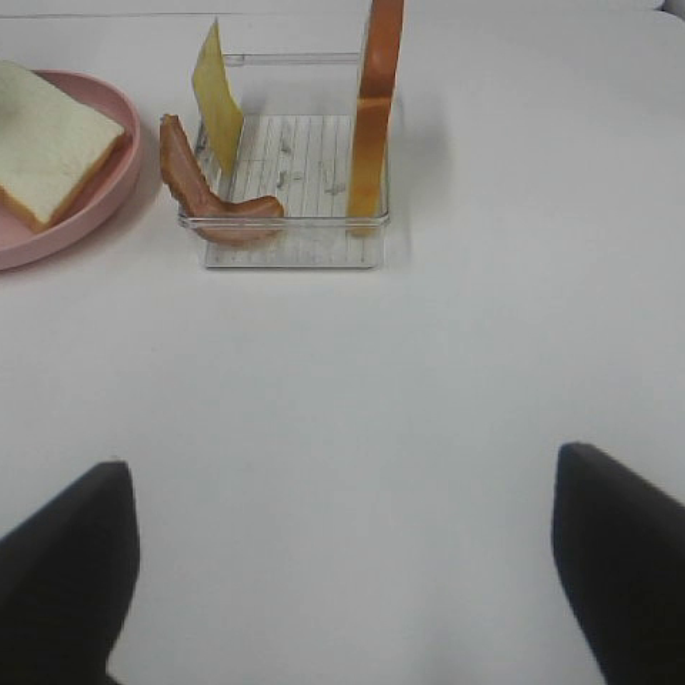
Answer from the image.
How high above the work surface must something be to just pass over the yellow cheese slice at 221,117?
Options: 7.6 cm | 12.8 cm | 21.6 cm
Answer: 7.6 cm
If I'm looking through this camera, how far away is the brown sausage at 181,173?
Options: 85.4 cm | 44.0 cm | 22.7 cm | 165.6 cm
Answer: 44.0 cm
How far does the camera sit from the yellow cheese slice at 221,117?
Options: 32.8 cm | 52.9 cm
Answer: 52.9 cm
